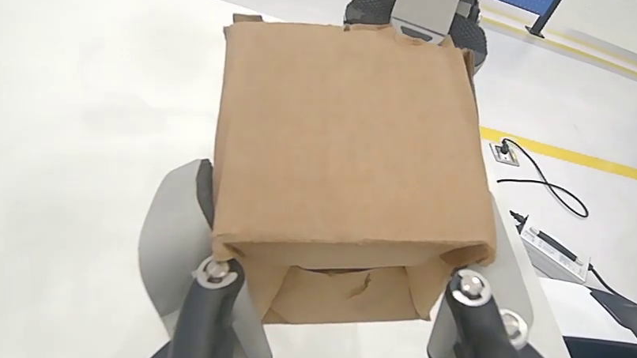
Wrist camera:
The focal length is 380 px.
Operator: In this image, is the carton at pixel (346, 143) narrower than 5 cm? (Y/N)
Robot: N
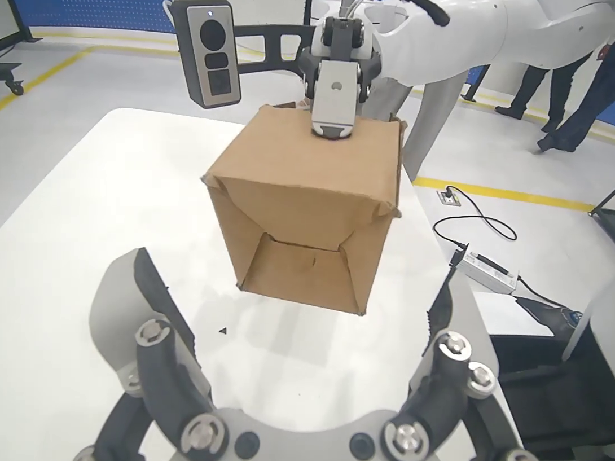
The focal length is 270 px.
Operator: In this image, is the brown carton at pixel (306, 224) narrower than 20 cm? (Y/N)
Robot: Y
